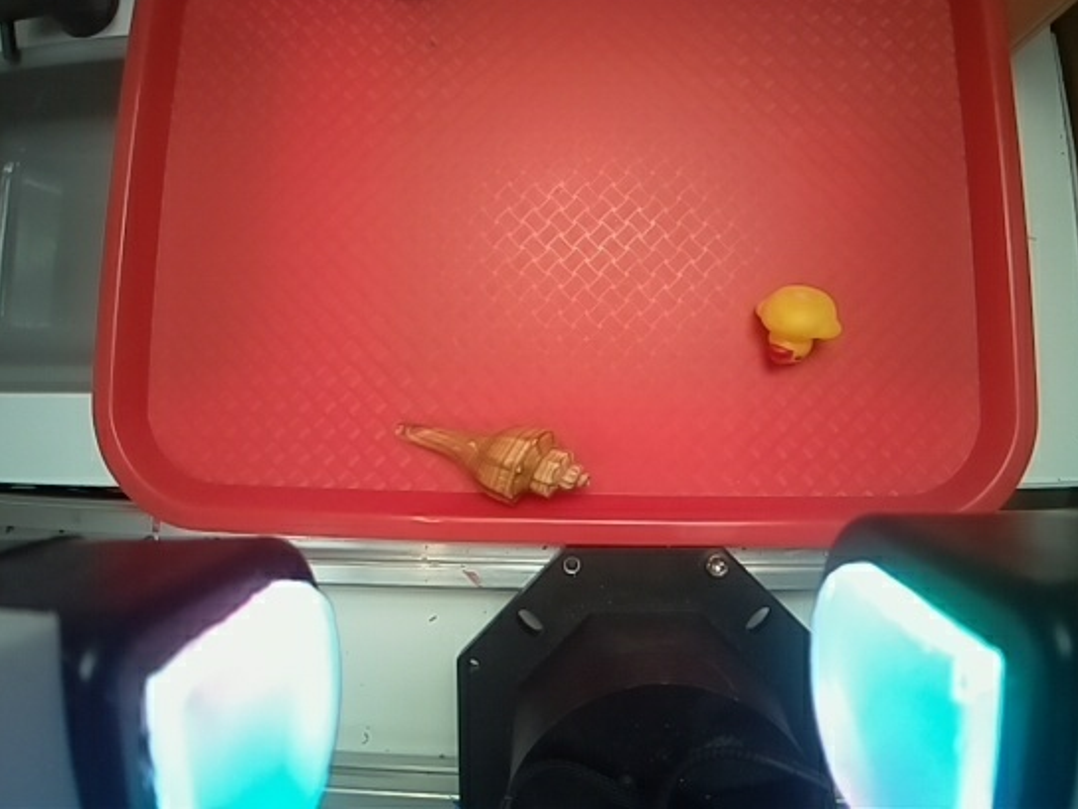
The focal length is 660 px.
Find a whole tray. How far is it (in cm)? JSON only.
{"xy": [564, 521], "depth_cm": 26.8}
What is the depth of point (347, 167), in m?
0.297
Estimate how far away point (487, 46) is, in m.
0.300
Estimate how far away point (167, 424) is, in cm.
29.1
